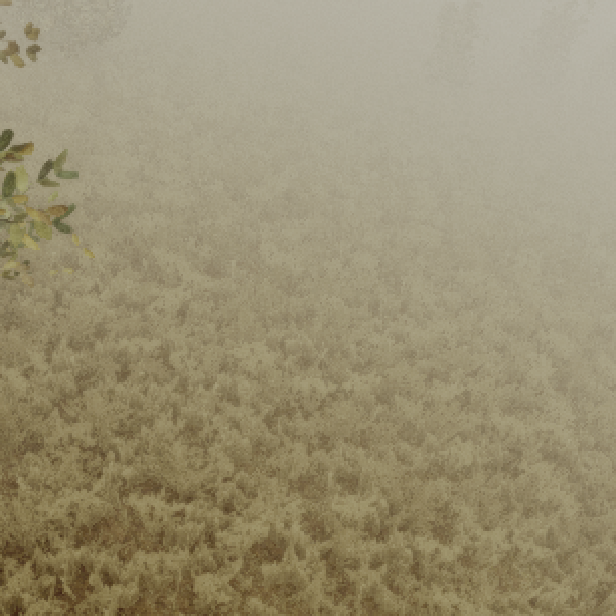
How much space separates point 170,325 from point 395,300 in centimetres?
387

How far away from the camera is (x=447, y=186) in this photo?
1657cm

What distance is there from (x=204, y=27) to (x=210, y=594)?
21655 millimetres

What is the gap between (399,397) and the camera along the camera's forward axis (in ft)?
29.5

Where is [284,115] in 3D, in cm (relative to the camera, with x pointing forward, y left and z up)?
(1658, 52, 471)

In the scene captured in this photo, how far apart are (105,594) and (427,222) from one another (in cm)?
1081

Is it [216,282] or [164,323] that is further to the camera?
[216,282]

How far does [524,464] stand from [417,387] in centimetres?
181

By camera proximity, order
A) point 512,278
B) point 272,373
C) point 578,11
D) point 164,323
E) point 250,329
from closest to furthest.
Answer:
point 272,373
point 164,323
point 250,329
point 512,278
point 578,11

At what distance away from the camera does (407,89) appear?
22.8 metres

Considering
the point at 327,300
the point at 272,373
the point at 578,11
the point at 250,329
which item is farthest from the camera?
the point at 578,11

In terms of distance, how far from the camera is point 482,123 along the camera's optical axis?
2123 cm

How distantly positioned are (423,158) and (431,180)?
3.51ft

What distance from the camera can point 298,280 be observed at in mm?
11102

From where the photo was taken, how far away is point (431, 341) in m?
10.4

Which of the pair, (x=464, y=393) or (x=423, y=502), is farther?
(x=464, y=393)

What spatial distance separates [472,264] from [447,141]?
7.79m

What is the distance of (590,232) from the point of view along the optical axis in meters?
16.2

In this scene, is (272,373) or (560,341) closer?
(272,373)

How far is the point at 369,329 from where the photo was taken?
10.4 metres

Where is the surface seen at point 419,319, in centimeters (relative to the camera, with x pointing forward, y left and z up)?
(1113, -197, -22)

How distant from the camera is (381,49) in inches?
1059

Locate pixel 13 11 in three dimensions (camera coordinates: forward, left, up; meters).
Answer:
(18.38, 7.72, 7.75)
